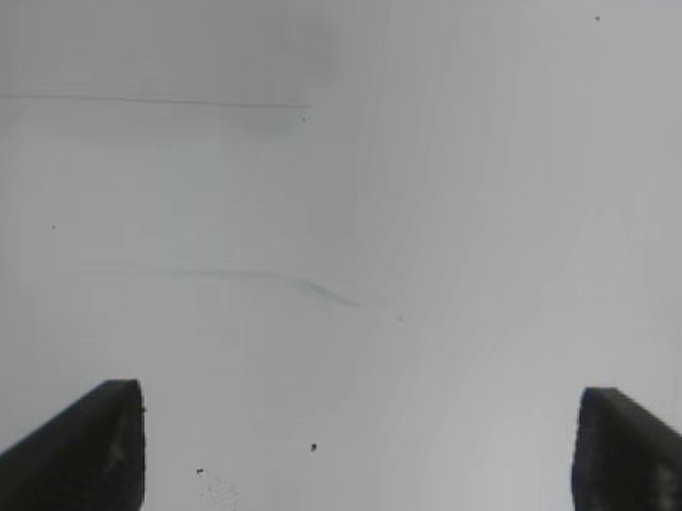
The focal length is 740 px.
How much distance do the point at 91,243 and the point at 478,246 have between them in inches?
6.38

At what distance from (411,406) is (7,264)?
181 millimetres

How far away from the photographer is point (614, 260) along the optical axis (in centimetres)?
29.4

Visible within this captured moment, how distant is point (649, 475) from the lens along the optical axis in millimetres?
95

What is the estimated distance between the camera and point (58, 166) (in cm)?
31.7

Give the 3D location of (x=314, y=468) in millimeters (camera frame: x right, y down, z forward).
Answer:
(-11, 89, 312)

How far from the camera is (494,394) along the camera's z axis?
0.30 m

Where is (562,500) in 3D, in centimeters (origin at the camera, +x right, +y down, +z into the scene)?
(9.0, 9.9, 30.1)

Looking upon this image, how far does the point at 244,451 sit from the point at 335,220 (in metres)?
0.10

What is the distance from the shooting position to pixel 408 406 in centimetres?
30.2

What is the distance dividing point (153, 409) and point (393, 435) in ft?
0.34

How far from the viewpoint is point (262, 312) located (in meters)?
0.31

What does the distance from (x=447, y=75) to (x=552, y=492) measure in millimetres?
175

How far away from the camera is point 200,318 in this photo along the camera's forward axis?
1.031ft

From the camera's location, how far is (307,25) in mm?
304

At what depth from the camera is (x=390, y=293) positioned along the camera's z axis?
30.4cm

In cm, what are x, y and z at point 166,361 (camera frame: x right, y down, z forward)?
(-7.3, 4.5, 31.7)

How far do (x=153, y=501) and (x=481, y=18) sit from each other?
243mm
